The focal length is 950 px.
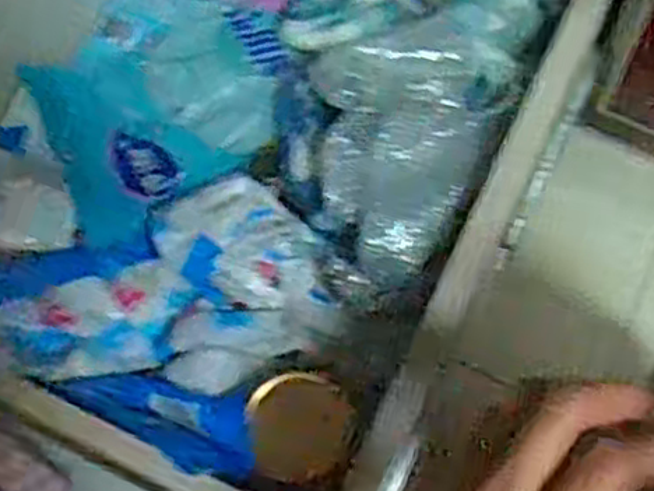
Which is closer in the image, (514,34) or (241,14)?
(514,34)

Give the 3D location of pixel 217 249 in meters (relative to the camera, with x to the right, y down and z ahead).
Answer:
(-0.070, 0.002, 0.619)

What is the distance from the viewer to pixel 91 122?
0.674m

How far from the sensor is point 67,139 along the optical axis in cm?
66.6

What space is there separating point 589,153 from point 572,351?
0.570ft

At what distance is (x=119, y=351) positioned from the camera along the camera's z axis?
624 mm

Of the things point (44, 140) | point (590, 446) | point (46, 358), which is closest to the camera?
point (590, 446)

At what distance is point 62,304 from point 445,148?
0.264m

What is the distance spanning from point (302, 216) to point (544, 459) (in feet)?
1.119

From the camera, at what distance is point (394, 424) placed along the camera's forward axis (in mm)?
532

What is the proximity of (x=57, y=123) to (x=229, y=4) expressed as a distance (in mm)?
159

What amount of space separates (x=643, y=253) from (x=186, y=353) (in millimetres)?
419

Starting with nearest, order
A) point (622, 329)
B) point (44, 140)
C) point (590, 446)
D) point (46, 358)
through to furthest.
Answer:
point (590, 446), point (46, 358), point (44, 140), point (622, 329)

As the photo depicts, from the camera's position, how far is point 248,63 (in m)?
0.713

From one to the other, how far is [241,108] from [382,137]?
0.134 metres

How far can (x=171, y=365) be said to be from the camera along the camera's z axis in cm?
62.0

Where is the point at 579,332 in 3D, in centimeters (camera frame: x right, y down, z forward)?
(22.0, 7.6, 81.9)

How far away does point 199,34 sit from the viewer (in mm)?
719

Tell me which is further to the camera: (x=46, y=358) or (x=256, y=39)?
(x=256, y=39)

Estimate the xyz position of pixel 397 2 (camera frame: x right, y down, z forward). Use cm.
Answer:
(5.2, -18.0, 69.1)

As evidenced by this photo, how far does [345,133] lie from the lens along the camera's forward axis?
0.614m

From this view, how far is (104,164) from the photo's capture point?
667 millimetres

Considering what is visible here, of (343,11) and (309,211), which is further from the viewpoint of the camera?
(343,11)
